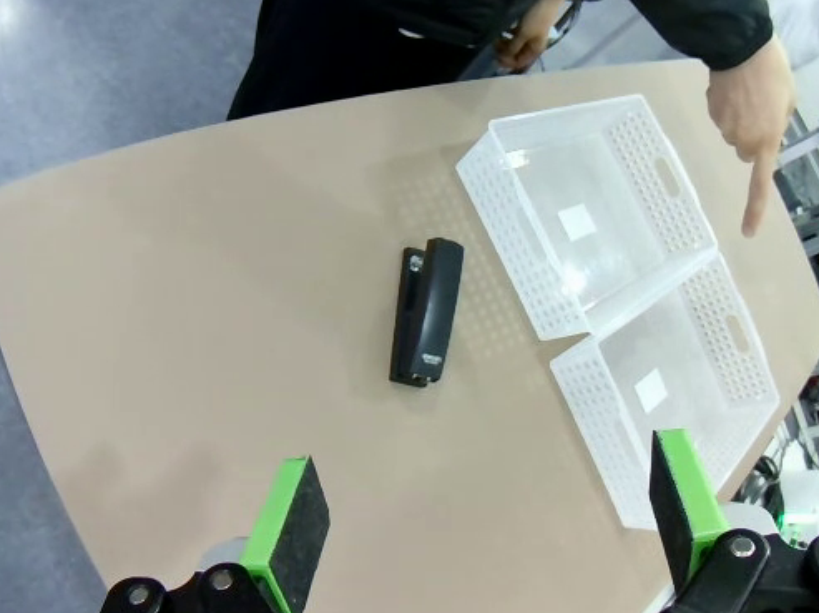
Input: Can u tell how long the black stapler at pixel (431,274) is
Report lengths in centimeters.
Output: 11.7 cm end to end.
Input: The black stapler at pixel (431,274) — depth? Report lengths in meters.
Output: 0.470 m.
